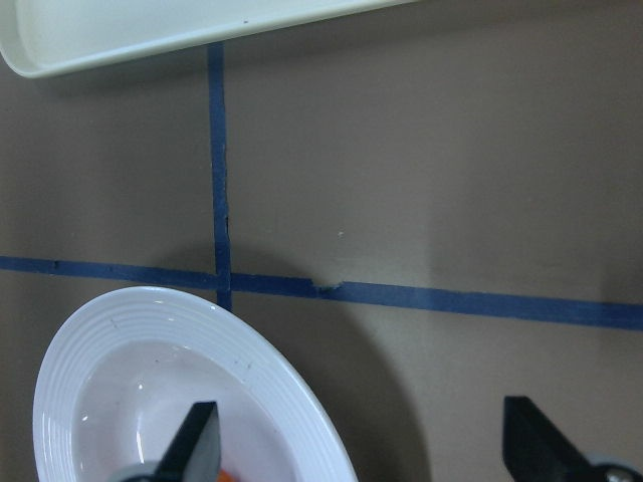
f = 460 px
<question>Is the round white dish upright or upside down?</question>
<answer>Upright</answer>
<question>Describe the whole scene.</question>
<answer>A grey-brown surface is marked with two strips of blue tape that cross towards the left. A round white dish with a ridged rim sits at the lower left with a bit of something orange in it, and part of a white tray shows at the top left. Two dark gripper fingers reach in from the bottom edge.</answer>
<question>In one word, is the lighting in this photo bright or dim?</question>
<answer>Dim</answer>
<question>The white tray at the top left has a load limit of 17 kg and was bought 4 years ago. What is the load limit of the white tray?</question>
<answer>The white tray's load limit is 17 kg.</answer>
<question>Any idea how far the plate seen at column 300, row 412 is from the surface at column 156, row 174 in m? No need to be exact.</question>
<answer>0.15 m.</answer>
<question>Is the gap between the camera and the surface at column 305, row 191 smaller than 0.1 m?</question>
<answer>No.</answer>
